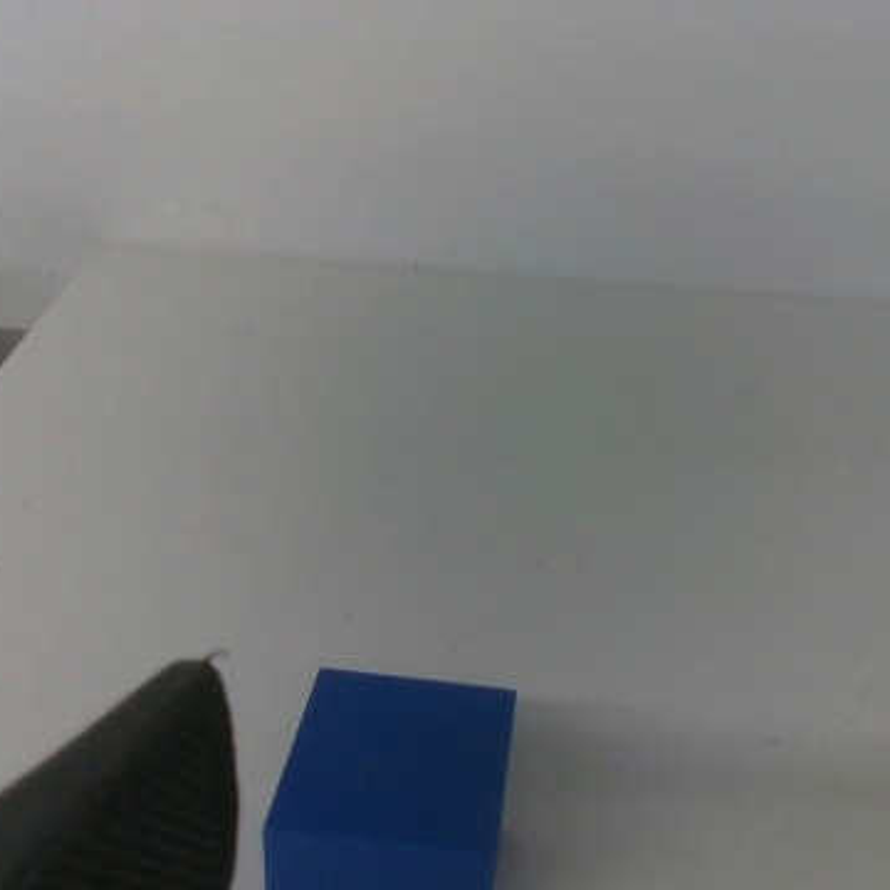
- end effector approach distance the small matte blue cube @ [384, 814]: 103 millimeters
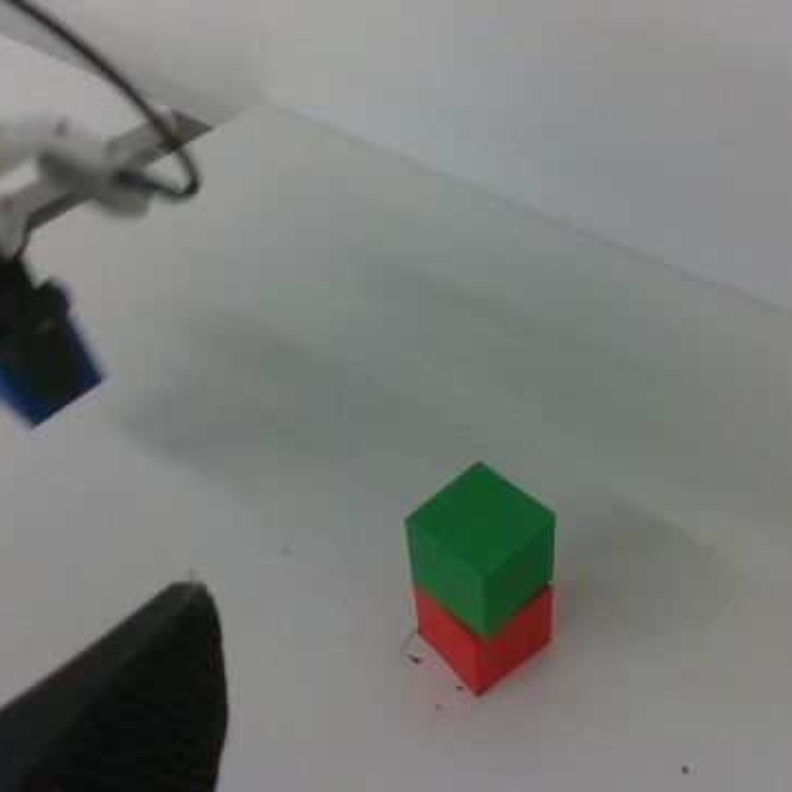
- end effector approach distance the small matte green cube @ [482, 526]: 299 millimeters
